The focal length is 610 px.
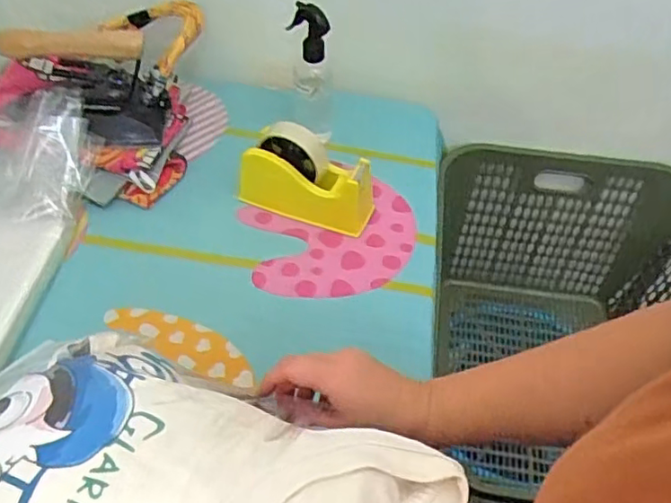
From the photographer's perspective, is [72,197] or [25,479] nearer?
[25,479]

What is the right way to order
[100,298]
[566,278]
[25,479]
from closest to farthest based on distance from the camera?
[25,479] → [100,298] → [566,278]

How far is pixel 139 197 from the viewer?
742 mm

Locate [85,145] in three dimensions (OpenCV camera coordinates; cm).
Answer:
(-29.7, -12.6, 72.3)

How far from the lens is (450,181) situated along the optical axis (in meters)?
1.041

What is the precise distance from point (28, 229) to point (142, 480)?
44.0 cm

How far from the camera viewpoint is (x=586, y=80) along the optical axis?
814 mm

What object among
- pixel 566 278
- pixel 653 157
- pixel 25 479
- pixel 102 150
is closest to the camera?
pixel 25 479

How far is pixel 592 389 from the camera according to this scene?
0.411 metres

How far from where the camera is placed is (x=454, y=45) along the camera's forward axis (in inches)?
29.34

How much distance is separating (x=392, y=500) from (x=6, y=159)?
60.5 cm

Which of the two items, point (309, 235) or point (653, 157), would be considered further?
point (653, 157)

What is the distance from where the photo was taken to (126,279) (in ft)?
2.190

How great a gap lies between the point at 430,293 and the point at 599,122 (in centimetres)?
42.7

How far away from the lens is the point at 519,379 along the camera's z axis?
431 mm

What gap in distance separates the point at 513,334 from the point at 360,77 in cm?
58.4

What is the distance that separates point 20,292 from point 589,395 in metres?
0.556

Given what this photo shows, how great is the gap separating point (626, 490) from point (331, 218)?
511 millimetres

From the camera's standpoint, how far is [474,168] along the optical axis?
3.311 ft

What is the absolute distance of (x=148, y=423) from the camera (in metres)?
0.362

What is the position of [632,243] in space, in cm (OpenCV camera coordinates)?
(52.4, -1.3, 107.3)

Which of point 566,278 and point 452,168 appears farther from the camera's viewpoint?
point 566,278

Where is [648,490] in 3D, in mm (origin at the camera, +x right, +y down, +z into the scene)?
(121, 92, 235)
